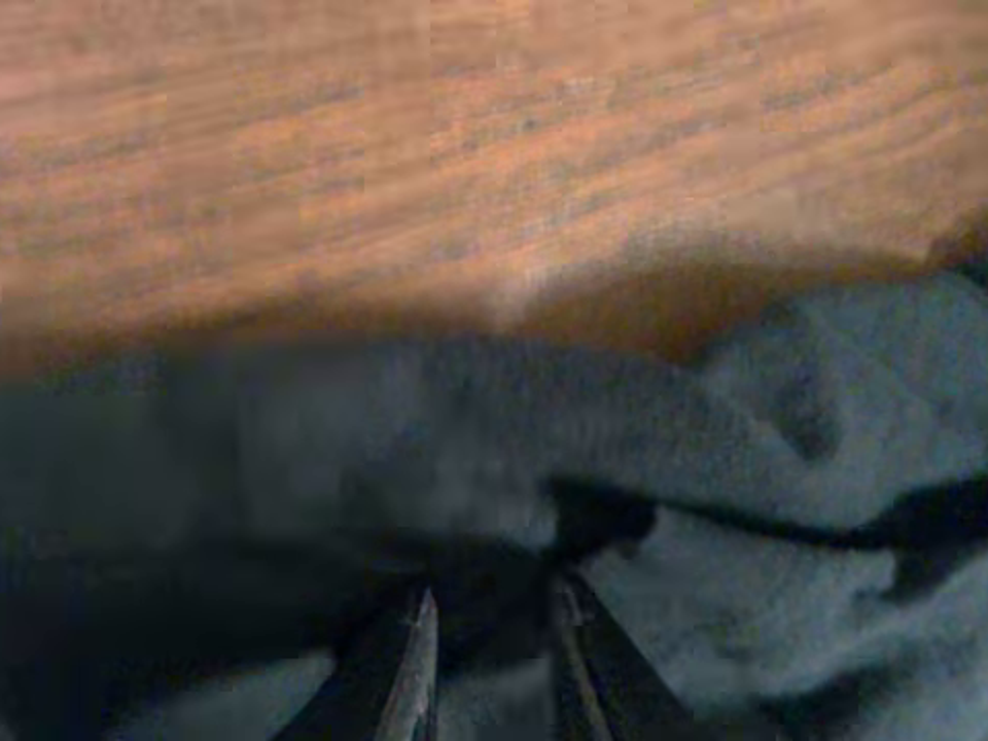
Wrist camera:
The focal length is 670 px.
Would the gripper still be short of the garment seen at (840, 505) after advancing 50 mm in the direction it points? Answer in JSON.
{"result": false}
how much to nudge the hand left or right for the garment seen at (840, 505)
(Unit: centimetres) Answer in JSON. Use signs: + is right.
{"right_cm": 6.5}
